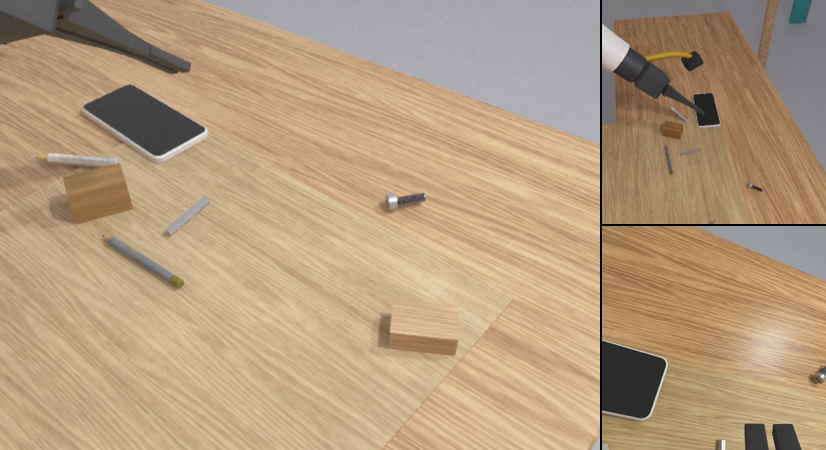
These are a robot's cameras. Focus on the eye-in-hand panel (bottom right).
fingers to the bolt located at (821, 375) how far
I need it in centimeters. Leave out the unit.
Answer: 20.6
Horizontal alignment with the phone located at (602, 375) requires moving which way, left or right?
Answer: left
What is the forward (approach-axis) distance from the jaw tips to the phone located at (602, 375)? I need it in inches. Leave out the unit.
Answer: 3.3
